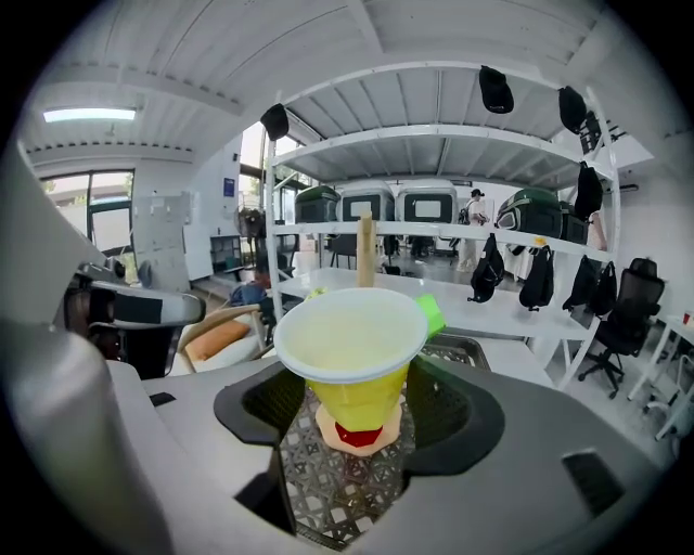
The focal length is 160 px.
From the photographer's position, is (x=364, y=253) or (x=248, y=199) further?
(x=248, y=199)

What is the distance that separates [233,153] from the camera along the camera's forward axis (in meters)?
2.91

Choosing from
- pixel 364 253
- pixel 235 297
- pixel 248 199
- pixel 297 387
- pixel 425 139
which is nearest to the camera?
pixel 297 387

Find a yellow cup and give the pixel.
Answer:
(349, 363)

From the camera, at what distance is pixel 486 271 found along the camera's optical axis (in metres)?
0.51

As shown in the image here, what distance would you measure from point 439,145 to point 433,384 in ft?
3.20

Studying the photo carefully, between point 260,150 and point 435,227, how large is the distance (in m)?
5.46

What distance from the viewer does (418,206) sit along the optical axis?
73.2cm

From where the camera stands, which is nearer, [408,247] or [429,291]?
[429,291]

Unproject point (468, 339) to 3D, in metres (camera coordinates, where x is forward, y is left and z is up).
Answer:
(0.464, -0.380, -0.214)

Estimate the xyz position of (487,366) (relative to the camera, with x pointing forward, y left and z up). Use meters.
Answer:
(0.340, -0.360, -0.248)

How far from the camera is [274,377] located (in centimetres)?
6.1

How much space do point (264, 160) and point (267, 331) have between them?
4860 mm

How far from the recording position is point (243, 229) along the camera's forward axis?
11.306 ft

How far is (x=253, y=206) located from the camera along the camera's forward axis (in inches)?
150.15

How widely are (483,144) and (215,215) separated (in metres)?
4.40

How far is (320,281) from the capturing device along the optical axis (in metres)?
1.12

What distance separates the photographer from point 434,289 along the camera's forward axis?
3.270 feet
